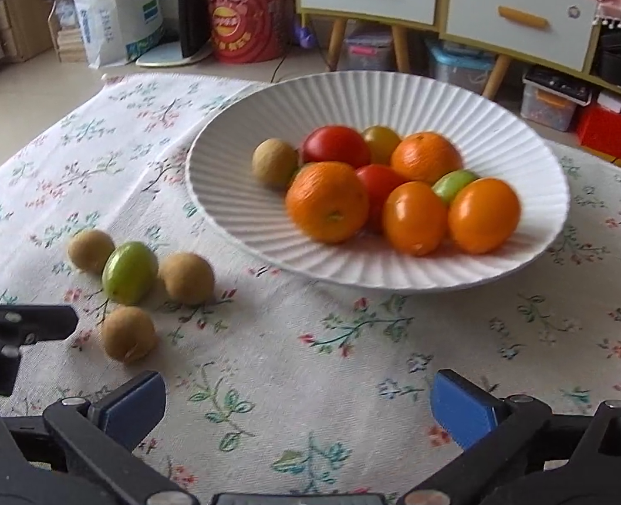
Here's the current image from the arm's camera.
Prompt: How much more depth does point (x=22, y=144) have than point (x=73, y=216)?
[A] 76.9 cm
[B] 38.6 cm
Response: A

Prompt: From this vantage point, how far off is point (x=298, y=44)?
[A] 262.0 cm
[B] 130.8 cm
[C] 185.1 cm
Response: B

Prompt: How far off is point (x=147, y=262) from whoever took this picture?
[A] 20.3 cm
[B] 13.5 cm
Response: A

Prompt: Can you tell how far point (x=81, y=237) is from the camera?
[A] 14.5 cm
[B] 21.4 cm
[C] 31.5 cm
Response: B

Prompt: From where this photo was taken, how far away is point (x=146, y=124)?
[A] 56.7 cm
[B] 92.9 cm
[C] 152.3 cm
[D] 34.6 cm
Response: D

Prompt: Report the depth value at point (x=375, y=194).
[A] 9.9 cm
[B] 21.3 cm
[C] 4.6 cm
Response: B

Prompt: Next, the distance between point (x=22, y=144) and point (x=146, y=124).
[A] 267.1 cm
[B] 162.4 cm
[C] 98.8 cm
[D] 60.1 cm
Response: C

